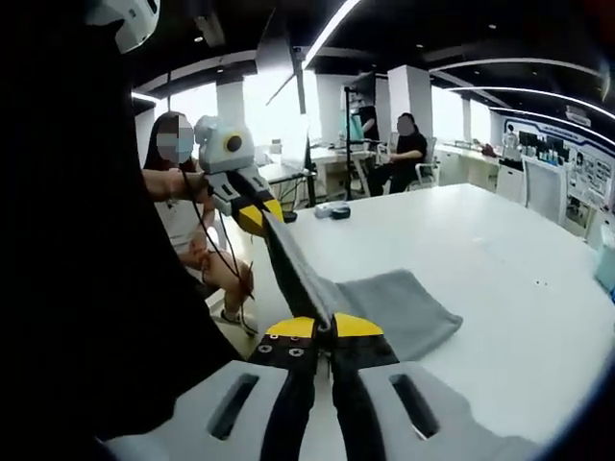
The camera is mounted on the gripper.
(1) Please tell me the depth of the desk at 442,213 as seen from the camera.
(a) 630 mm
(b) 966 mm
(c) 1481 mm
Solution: (a) 630 mm
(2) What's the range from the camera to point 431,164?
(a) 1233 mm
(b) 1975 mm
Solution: (b) 1975 mm
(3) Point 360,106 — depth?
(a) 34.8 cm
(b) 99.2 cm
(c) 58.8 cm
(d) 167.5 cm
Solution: (d) 167.5 cm
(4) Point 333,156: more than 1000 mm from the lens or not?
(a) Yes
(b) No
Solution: (a) Yes
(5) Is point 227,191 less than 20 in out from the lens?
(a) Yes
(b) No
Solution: (a) Yes
